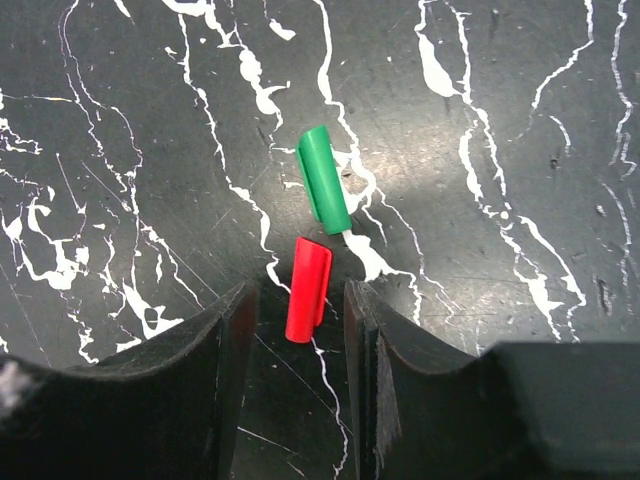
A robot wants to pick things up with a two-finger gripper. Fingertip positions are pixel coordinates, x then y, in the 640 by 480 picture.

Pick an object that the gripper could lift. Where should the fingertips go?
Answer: [[245, 261], [352, 354]]

